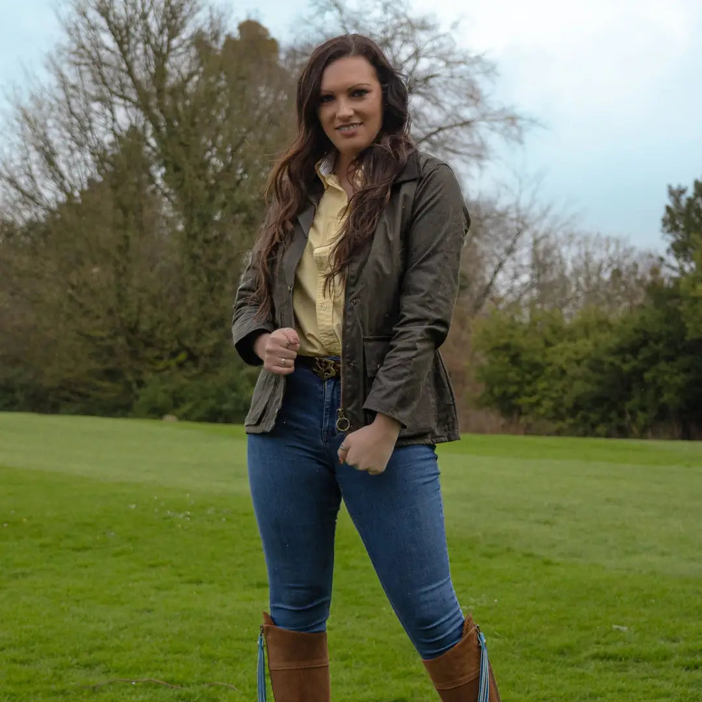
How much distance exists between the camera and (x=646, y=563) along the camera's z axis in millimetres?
6410

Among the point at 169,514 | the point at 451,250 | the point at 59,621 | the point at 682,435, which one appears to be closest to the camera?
the point at 451,250

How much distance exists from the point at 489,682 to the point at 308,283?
3.46 ft

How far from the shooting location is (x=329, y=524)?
2439 millimetres

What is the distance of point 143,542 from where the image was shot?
23.9 ft

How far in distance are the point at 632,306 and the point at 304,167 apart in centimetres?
2352

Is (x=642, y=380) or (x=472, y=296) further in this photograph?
(x=472, y=296)

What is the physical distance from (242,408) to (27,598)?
20.4 metres

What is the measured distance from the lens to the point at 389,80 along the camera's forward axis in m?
2.47

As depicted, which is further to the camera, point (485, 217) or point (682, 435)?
point (485, 217)

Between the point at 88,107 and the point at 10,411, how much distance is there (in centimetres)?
901

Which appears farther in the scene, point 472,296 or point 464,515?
point 472,296

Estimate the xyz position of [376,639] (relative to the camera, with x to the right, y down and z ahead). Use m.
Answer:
(0.12, 1.41, 4.72)

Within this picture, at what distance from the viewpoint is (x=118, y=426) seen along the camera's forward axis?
18203 millimetres

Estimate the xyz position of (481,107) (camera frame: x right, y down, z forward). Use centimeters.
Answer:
(344, -642, 2541)

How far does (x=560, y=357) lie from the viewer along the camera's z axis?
2405 centimetres

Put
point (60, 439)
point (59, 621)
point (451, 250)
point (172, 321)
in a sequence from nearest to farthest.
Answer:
point (451, 250), point (59, 621), point (60, 439), point (172, 321)

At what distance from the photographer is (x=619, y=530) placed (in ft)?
24.8

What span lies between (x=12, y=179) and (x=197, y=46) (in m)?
6.16

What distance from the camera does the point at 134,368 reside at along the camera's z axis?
27.3 meters

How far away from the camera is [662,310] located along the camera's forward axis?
74.6ft

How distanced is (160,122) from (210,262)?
13.4 feet

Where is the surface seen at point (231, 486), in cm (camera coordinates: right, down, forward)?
(-126, 143, 1019)
